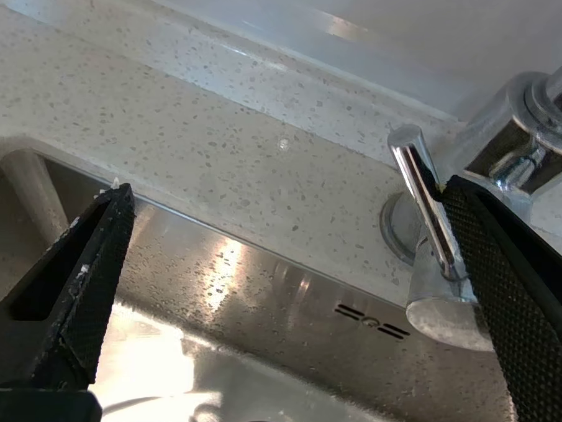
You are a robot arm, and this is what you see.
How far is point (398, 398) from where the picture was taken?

37.6 centimetres

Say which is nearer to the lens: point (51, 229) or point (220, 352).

Point (51, 229)

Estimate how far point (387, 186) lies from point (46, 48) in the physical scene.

25.5 centimetres

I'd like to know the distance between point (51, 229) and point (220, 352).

20.6 centimetres

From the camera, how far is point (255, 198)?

25.6 centimetres

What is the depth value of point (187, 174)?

25.2 centimetres

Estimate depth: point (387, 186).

28.2 centimetres

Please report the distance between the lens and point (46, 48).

26.9 centimetres

